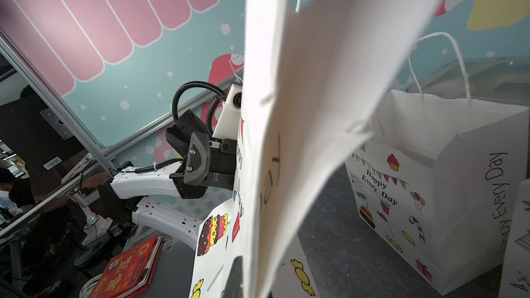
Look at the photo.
(1) How far apart sideways are the gripper tips and the bag at x=438, y=172, and in what direction, in centimetres?
Solution: Roughly 24.6 centimetres right.
(2) i need the depth for the bag at x=438, y=172
In centimetres, please.
Solution: I'd estimate 26.1 centimetres.
